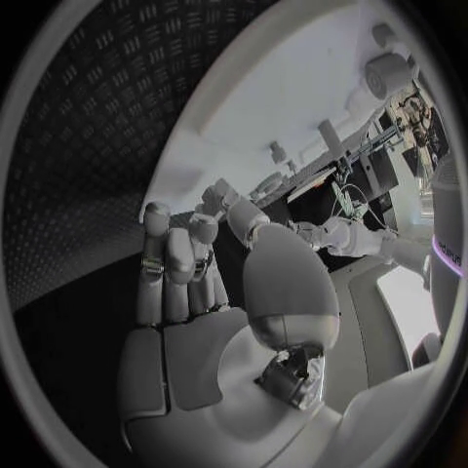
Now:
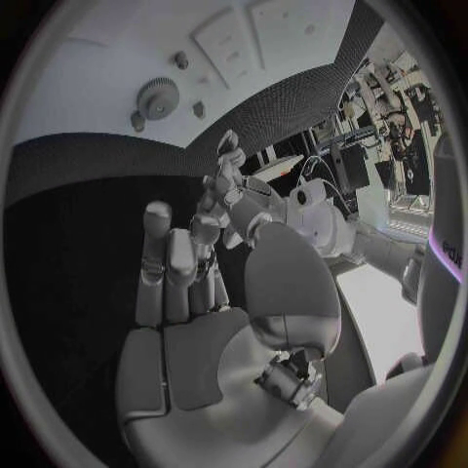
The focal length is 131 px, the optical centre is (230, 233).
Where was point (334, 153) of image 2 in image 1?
[364, 161]
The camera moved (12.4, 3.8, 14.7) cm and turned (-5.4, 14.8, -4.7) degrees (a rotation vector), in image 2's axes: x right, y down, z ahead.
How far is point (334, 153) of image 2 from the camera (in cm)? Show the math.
Same point in image 1: (364, 161)
Lens distortion: too large to triangulate
Estimated depth ~ 81.6 cm
